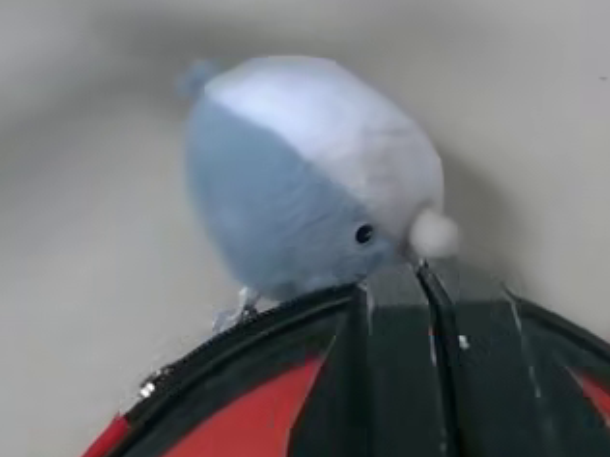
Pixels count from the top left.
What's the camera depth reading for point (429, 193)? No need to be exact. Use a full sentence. The distance from the camera to point (429, 193) is 202 millimeters.
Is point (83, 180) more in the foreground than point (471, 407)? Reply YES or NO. NO
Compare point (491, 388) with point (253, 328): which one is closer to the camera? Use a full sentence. Of point (491, 388) and point (253, 328), the camera is closer to point (491, 388).
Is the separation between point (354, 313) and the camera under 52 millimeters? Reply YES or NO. NO
